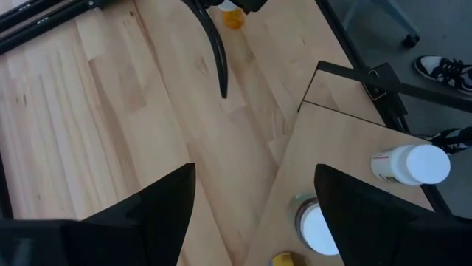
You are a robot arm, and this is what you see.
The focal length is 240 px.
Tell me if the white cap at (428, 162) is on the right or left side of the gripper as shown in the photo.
right
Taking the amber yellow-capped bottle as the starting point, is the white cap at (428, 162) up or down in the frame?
down
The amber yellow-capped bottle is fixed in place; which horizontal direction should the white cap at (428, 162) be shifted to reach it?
left
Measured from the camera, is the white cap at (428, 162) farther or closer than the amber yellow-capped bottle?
closer
